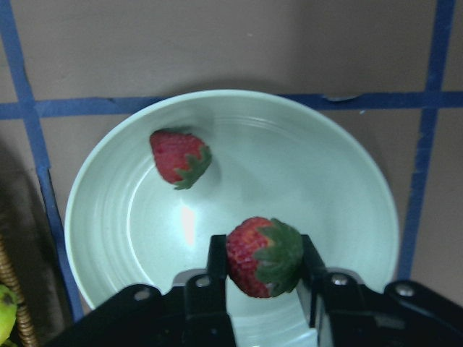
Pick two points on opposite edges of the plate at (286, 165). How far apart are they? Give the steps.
Physical span ≈ 17.8 cm
Edges: (68, 204), (386, 184)
Span in pixels = sqrt((386 - 68)^2 + (204 - 184)^2) = 319 px
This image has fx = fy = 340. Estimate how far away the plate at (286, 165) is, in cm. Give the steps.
Distance = focal length * physical span / span in pixels = 340 * 17.8 / 319 = 19.0 cm
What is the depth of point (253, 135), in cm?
19.5
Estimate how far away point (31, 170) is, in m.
0.212
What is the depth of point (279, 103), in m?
0.173
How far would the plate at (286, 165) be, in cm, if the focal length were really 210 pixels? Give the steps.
Distance = focal length * physical span / span in pixels = 210 * 17.8 / 319 = 11.7 cm
